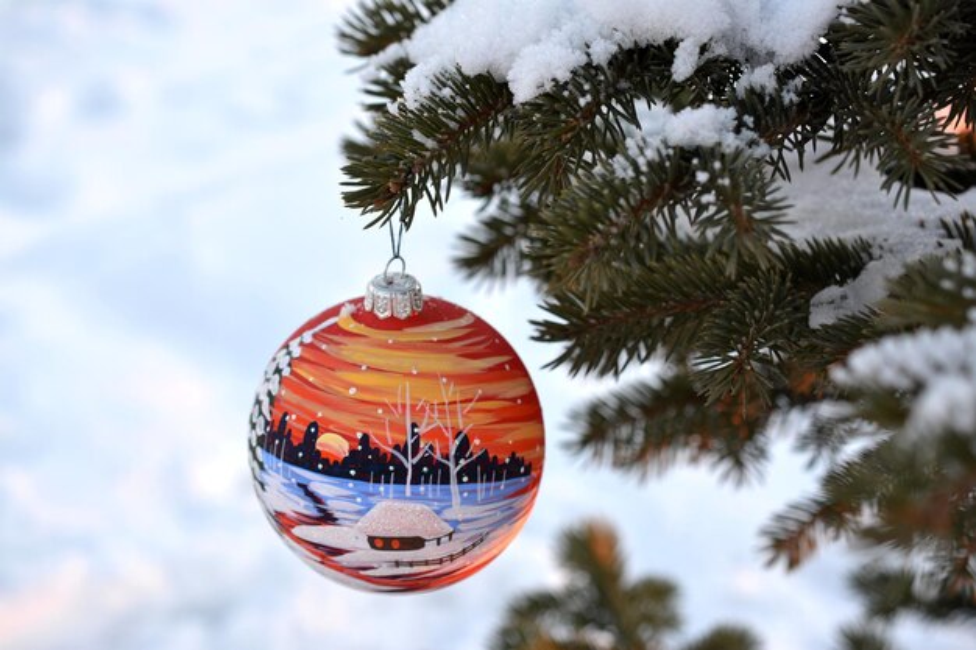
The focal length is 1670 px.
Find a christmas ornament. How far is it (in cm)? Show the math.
Pixel: (396, 440)
Endpoints: (396, 247), (412, 589)
Span in pixels = √((412 − 396)² + (589 − 247)²) = 342 px
Actual span ≈ 9.6 cm
Distance = focal length × actual span / span in pixels = 1670 × 9.6 / 342 = 46.9 cm
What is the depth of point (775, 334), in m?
0.445
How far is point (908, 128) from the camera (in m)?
0.410
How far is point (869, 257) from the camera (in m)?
0.474
